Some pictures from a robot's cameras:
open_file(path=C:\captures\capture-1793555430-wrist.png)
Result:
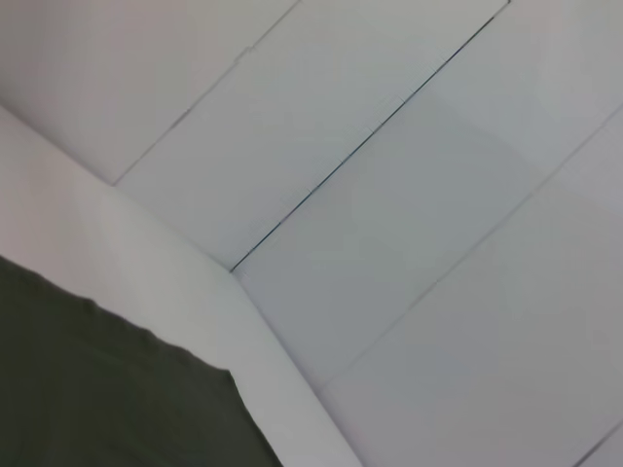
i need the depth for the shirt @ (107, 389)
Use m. 0.513 m
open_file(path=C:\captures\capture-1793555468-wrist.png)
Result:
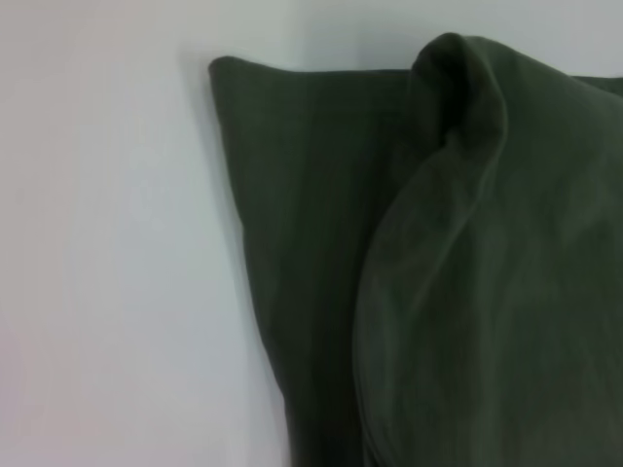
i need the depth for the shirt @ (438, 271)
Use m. 0.224 m
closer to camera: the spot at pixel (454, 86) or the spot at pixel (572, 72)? The spot at pixel (454, 86)
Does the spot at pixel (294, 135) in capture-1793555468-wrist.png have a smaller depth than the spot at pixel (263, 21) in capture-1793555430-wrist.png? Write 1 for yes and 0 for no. 1
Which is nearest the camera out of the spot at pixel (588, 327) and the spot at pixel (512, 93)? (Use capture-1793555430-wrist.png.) The spot at pixel (588, 327)
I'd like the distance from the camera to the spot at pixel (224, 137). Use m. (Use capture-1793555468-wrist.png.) 0.228 m
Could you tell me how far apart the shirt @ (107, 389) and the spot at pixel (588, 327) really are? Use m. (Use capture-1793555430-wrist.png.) 0.800 m
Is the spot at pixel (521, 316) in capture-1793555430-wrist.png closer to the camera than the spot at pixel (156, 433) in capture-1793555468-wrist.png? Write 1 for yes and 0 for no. 0
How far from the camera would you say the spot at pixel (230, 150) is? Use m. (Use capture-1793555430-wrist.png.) 1.234 m
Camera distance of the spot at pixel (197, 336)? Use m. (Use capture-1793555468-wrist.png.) 0.207 m
